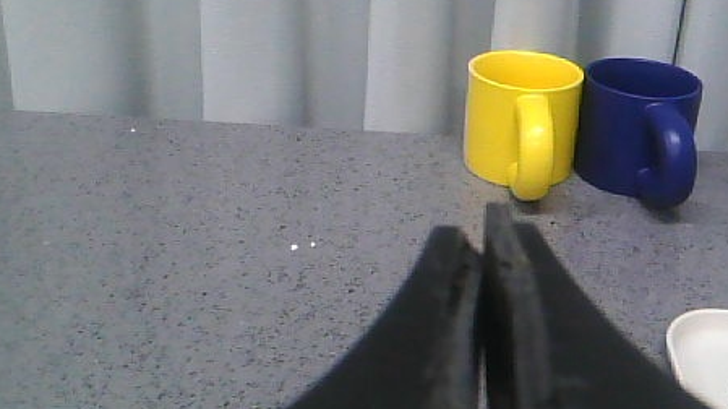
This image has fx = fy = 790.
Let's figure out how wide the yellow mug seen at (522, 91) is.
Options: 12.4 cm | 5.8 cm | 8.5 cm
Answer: 8.5 cm
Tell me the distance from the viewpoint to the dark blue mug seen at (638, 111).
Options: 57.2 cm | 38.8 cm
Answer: 57.2 cm
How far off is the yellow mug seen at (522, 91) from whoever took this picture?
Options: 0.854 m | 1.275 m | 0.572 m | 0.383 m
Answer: 0.572 m
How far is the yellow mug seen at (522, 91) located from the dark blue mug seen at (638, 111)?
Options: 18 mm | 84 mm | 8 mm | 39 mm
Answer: 84 mm
